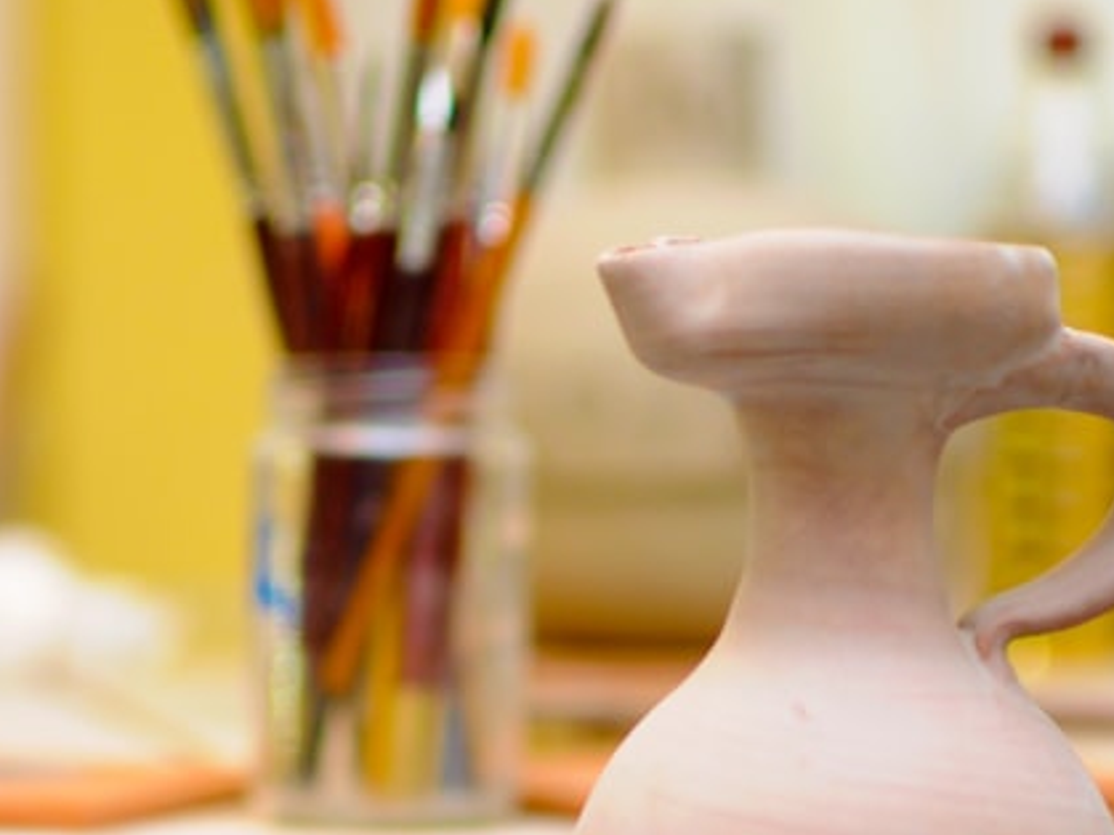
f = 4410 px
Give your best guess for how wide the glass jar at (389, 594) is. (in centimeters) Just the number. 7.3
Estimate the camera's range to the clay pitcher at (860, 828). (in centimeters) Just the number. 84.0
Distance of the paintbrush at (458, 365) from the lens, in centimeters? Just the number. 119.5
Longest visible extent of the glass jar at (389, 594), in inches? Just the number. 4.9
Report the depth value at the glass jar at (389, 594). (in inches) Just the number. 46.5
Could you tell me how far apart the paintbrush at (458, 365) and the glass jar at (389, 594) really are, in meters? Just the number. 0.066
